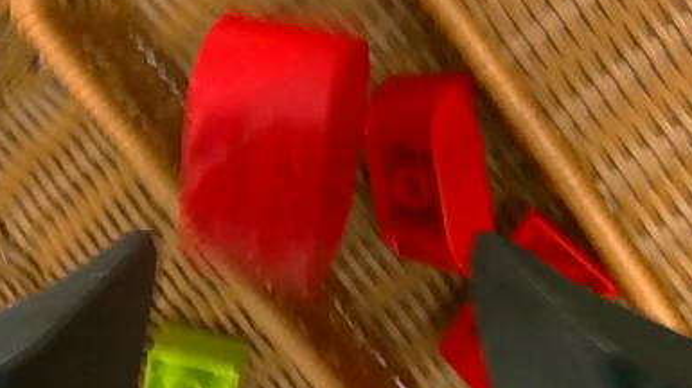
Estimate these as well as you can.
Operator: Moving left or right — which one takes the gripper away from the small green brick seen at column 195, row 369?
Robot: right
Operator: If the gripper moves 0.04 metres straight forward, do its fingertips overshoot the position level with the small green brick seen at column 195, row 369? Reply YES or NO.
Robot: YES
